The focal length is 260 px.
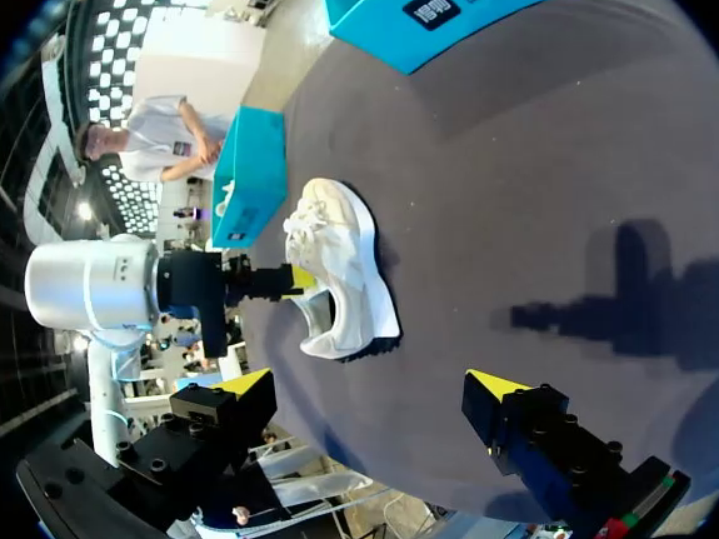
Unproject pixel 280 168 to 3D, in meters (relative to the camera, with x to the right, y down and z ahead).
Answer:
(-0.202, -0.259, 0.616)

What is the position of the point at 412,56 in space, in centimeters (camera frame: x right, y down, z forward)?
(6.8, -29.6, 27.1)

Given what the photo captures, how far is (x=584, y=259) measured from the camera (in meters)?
0.167

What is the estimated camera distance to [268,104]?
3361 mm

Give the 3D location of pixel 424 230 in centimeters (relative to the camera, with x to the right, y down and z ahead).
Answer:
(7.8, -4.7, 30.9)

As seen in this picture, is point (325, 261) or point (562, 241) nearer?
point (562, 241)

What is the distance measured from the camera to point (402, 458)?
1.107 ft

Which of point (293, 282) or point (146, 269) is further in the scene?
point (293, 282)

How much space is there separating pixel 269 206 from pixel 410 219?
0.446 m

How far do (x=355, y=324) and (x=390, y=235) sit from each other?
128 mm

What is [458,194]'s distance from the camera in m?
0.269

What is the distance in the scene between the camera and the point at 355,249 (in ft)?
1.112

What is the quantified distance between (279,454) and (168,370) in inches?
222.95

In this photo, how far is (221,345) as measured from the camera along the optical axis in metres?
0.231

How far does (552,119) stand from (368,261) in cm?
28.1

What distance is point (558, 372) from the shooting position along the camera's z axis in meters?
0.182

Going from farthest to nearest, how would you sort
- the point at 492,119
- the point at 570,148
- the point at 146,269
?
the point at 492,119 > the point at 146,269 > the point at 570,148

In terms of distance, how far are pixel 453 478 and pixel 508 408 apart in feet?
1.066

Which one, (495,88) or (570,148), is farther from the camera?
(495,88)

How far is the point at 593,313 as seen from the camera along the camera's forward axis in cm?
16.0

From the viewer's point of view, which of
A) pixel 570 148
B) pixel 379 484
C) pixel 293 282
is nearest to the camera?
pixel 570 148

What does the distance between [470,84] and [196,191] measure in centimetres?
931.1

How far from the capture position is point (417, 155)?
0.311m
